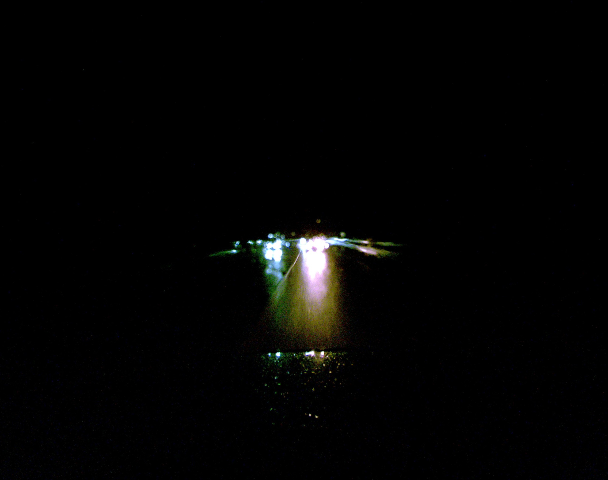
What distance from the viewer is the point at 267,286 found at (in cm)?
780

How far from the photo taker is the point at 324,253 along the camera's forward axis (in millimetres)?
21806

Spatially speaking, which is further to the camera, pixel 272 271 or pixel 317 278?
pixel 272 271

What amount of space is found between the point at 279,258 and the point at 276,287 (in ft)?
37.6

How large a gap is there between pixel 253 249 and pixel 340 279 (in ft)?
108

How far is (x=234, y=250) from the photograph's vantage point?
30206 mm

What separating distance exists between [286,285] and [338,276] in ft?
8.90

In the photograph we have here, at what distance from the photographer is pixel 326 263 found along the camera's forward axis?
14.0m

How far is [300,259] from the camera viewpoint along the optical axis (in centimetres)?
1679

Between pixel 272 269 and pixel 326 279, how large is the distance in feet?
14.0

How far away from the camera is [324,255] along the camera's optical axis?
66.8 ft

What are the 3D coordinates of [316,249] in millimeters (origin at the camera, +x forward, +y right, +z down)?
(27478, 1409, 910)

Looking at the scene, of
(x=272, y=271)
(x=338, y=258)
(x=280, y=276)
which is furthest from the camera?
(x=338, y=258)

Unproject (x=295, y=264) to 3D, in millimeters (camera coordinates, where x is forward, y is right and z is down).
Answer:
(14219, -628, 1444)

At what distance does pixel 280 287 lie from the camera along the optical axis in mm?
7521

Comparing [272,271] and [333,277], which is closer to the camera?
[333,277]

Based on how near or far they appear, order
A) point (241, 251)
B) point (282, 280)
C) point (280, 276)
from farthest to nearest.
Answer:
point (241, 251) > point (280, 276) > point (282, 280)

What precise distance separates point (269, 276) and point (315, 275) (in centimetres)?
218

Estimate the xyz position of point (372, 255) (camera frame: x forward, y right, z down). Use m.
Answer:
(13.06, 4.12, 0.77)

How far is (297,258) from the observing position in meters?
17.4

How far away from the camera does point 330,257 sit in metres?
17.6

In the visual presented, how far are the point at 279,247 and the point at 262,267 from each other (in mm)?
24359
